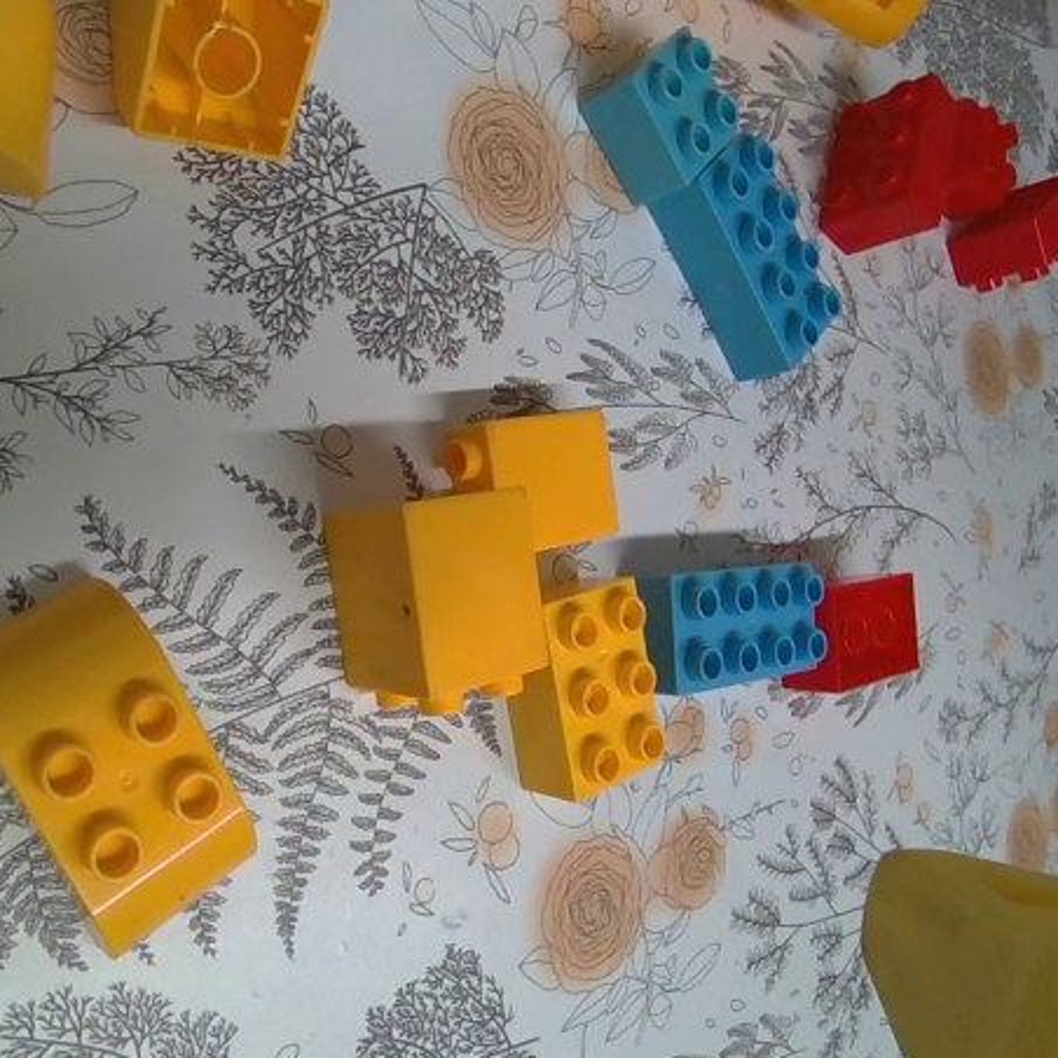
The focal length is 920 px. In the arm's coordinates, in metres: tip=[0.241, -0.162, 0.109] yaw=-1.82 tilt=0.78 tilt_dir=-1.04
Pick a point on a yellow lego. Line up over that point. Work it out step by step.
Yellow lego: pixel (73, 696)
Going straight down, the gripper lands at: (163, 793)
Gap right in the picture ≈ -0.014 m
Gap up in the picture ≈ 0.017 m
Picture right, in the arm's axes = (cos(yaw), sin(yaw)) = (cos(-1.82), sin(-1.82)) = (-0.247, -0.969)
Picture up, in the arm's axes = (-sin(yaw), cos(yaw)) = (0.969, -0.247)
Move = gap right × picture right + gap up × picture up = -0.014 × (-0.247, -0.969) + 0.017 × (0.969, -0.247) = (0.020, 0.009) m
New position = tip + move = (0.241, -0.162) + (0.020, 0.009) = (0.261, -0.153) m
Length of the move = √(0.020² + 0.009²) = 0.022 m
Lined up before moving (within 0.02 m)? 0.022 ≥ 0.02, so no
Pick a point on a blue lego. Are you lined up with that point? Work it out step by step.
Blue lego: pixel (724, 626)
Going straight down, the gripper lands at: (163, 793)
Gap right in the picture ≈ 0.155 m
Gap up in the picture ≈ 0.026 m
Picture right, in the arm's axes = (cos(yaw), sin(yaw)) = (cos(-1.82), sin(-1.82)) = (-0.247, -0.969)
Picture up, in the arm's axes = (-sin(yaw), cos(yaw)) = (0.969, -0.247)
Move = gap right × picture right + gap up × picture up = 0.155 × (-0.247, -0.969) + 0.026 × (0.969, -0.247) = (-0.013, -0.157) m
New position = tip + move = (0.241, -0.162) + (-0.013, -0.157) = (0.228, -0.319) m
Length of the move = √((-0.013)² + (-0.157)²) = 0.158 m
Lined up (within 0.02 m)? 0.158 ≥ 0.02, so no
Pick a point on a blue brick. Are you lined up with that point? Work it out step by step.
Blue brick: pixel (729, 228)
Going straight down, the gripper lands at: (163, 793)
Gap right in the picture ≈ 0.159 m
Gap up in the picture ≈ 0.136 m
Picture right, in the arm's axes = (cos(yaw), sin(yaw)) = (cos(-1.82), sin(-1.82)) = (-0.247, -0.969)
Picture up, in the arm's axes = (-sin(yaw), cos(yaw)) = (0.969, -0.247)
Move = gap right × picture right + gap up × picture up = 0.159 × (-0.247, -0.969) + 0.136 × (0.969, -0.247) = (0.093, -0.188) m
New position = tip + move = (0.241, -0.162) + (0.093, -0.188) = (0.334, -0.350) m
Length of the move = √(0.093² + (-0.188)²) = 0.210 m
Lined up (within 0.02 m)? 0.210 ≥ 0.02, so no
